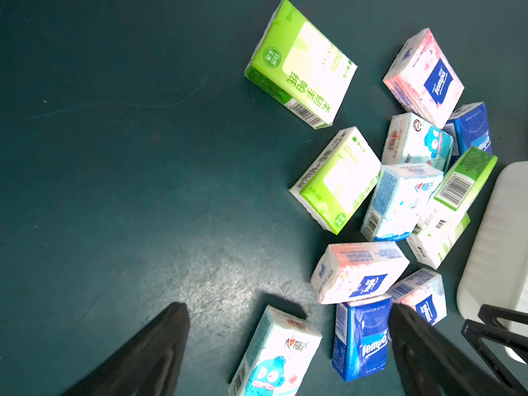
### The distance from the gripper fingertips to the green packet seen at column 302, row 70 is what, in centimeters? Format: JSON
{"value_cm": 14.7}

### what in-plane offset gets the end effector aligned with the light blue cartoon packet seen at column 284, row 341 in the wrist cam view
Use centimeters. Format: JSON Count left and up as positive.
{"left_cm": 0.4, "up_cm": -9.3}

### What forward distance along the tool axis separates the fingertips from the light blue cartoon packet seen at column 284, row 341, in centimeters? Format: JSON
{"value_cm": 4.7}

